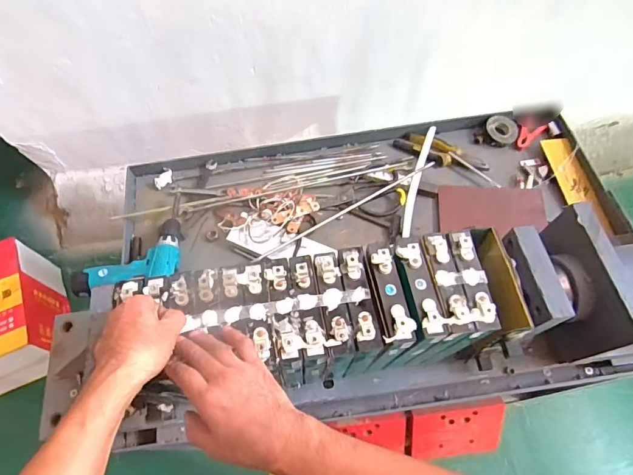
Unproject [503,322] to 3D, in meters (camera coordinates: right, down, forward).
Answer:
(0.257, 0.118, 0.588)

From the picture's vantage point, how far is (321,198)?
3.027 ft

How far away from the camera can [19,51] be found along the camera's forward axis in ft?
3.604

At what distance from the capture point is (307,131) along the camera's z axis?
1522 mm

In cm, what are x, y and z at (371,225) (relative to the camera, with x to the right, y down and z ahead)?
(11.7, -2.7, 89.5)

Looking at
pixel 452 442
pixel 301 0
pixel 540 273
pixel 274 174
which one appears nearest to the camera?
pixel 540 273

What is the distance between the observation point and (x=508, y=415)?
1425 mm

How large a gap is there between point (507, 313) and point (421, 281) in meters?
0.146

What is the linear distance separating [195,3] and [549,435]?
1694 mm

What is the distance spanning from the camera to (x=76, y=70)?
116.9 centimetres

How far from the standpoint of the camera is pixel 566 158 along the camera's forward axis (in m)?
0.957

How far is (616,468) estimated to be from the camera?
1379mm

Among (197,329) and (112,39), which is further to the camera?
(112,39)

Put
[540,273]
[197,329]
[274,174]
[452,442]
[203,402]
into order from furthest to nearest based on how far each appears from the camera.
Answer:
[452,442], [274,174], [540,273], [197,329], [203,402]

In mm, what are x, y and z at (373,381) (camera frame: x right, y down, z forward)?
(93, 239, 689)

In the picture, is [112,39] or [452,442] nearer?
[112,39]

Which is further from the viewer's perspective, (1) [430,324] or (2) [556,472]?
(2) [556,472]

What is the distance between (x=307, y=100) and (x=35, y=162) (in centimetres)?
105.4

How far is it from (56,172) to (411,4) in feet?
4.591

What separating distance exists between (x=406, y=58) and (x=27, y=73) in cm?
116.6

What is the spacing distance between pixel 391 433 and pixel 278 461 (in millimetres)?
961

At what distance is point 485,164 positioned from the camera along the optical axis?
951mm

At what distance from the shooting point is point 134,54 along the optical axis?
3.793 ft
